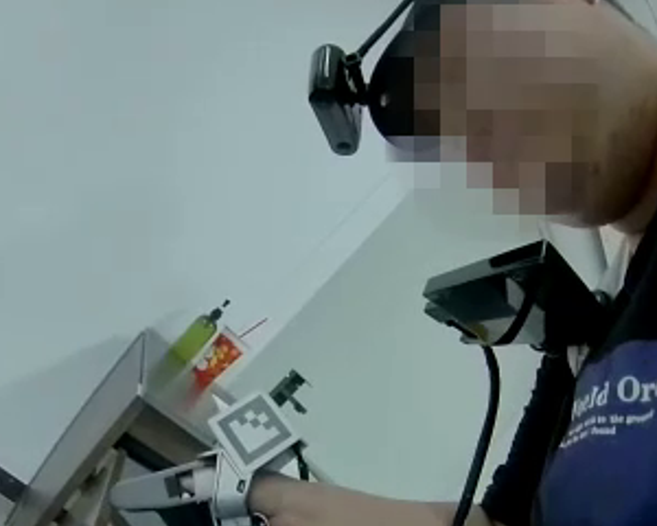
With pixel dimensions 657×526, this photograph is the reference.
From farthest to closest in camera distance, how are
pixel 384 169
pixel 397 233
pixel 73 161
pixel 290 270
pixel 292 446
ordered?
1. pixel 397 233
2. pixel 384 169
3. pixel 290 270
4. pixel 73 161
5. pixel 292 446

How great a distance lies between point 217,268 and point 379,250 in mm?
670

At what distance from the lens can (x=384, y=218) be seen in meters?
1.359

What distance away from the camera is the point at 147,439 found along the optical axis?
1.108ft

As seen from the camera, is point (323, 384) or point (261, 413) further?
point (323, 384)

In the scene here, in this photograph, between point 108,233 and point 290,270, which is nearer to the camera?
point 108,233

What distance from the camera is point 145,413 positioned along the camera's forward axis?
1.096ft

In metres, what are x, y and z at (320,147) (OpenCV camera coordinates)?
(-0.017, -0.360, 1.077)

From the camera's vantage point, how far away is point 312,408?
120.0 cm

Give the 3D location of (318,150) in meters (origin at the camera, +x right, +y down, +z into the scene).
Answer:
(-0.024, -0.351, 1.072)

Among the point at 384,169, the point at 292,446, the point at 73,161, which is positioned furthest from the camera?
the point at 384,169

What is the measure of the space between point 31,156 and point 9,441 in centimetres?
81.3

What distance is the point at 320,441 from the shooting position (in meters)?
1.219

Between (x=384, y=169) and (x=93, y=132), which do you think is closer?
(x=93, y=132)

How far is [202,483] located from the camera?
228 millimetres

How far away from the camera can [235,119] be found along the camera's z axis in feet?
3.113

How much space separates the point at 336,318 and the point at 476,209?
2.984 ft

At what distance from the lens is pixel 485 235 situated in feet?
5.461

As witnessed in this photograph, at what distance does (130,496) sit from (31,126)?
37.98 inches

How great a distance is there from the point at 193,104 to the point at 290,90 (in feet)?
0.966

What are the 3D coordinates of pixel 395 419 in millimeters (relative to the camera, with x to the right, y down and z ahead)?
(329, 688, 1401)

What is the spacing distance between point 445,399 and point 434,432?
17.5 cm

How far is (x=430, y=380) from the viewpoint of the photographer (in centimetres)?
149.5
